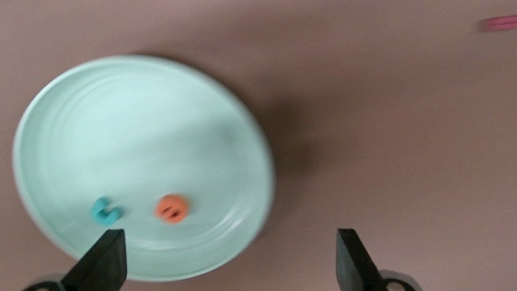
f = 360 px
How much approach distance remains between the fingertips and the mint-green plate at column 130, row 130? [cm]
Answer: 12.0
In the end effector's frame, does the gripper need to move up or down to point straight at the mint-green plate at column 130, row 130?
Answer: up
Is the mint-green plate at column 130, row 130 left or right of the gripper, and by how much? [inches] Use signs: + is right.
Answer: -3.5
